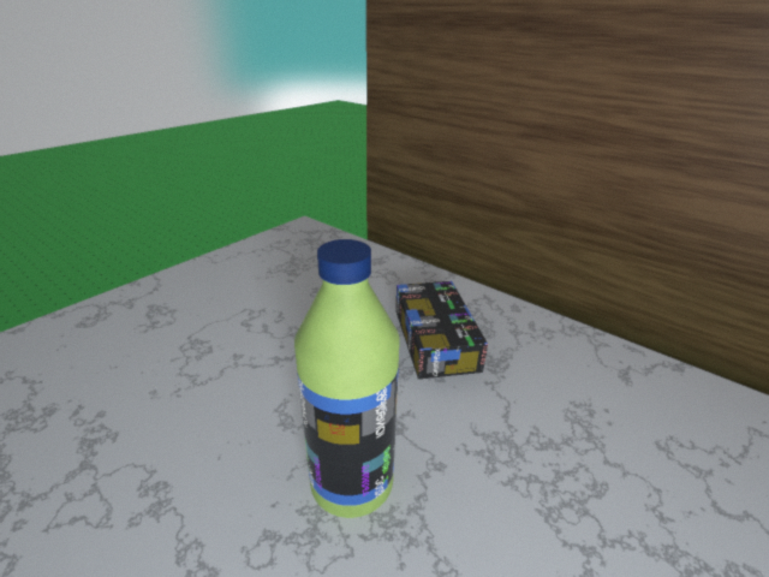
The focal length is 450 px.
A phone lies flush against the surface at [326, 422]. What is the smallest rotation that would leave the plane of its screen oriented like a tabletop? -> 90°
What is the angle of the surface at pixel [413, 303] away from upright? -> 90°
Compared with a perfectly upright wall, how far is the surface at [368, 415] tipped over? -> 0°
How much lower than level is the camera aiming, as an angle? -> 32°
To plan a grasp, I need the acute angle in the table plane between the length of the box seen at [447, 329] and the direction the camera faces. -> 10°
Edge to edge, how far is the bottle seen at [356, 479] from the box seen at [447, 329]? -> 9.3 centimetres
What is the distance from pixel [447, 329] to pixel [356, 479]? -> 19.4 centimetres
